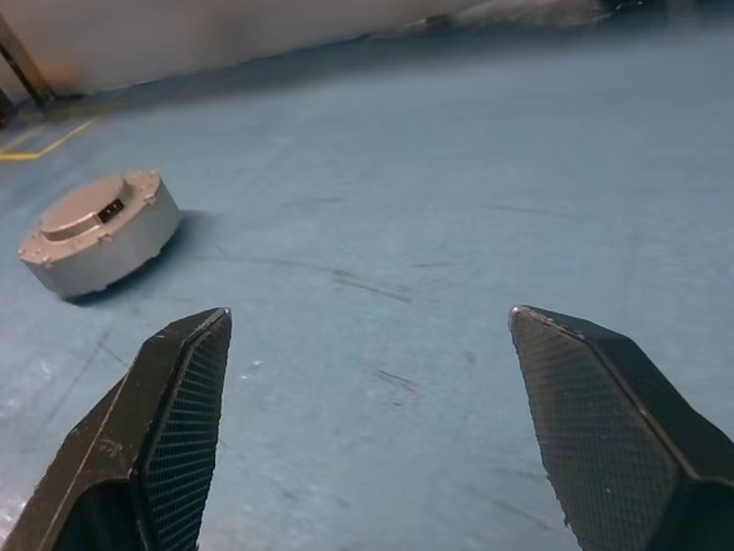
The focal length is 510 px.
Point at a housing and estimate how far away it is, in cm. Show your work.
Pixel: (100, 235)
Opposite edges: (33, 273), (168, 192)
Size in the image = √((168 − 33)² + (273 − 192)²) = 157 px
Real size ≈ 9.0 cm
Distance = focal length × real size ÷ size in the image = 510 × 9.0 ÷ 157 = 29.2 cm
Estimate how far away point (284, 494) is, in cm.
15.7
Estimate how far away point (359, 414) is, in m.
0.172
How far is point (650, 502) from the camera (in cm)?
6.3
